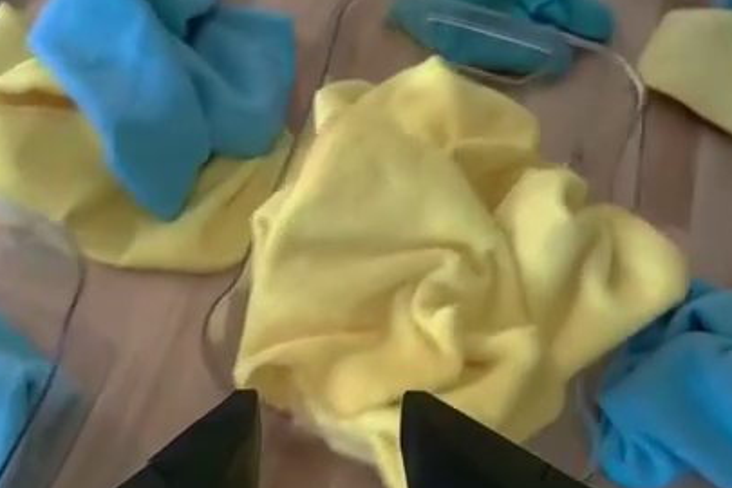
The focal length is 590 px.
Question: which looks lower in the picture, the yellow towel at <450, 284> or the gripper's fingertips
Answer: The gripper's fingertips

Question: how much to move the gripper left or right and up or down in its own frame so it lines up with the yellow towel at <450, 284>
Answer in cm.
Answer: Right by 6.5 cm, down by 2.0 cm

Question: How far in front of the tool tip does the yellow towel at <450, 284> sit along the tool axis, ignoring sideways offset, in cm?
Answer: 15.9 cm

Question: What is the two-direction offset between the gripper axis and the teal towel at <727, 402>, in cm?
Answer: Right by 21.5 cm, down by 8.5 cm

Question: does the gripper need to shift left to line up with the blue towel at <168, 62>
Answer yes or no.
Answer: Yes

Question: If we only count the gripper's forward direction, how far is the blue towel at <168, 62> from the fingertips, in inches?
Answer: 10.6 in

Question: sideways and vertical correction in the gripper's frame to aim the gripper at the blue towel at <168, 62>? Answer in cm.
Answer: Left by 7.8 cm, up by 8.0 cm

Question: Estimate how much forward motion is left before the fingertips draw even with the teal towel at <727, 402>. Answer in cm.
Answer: 16.8 cm

